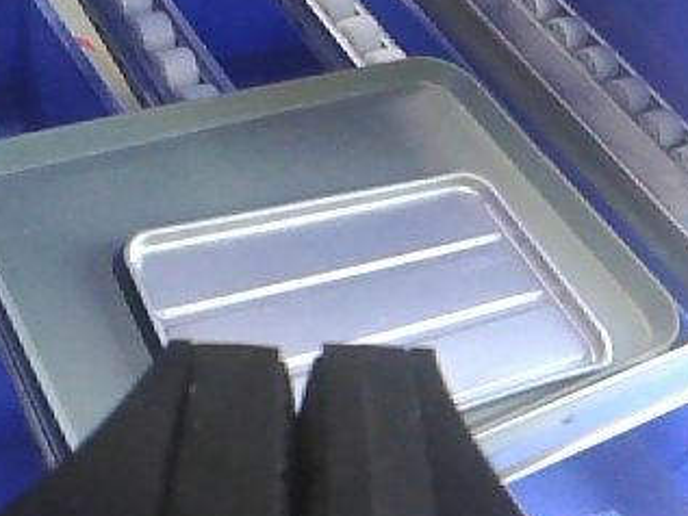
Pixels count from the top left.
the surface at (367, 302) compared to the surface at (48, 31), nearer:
the surface at (367, 302)
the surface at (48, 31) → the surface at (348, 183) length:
31.6 in
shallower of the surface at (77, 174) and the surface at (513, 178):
the surface at (77, 174)
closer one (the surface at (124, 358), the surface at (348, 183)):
the surface at (124, 358)
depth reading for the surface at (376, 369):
4.3 in
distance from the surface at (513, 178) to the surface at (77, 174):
9.8 in
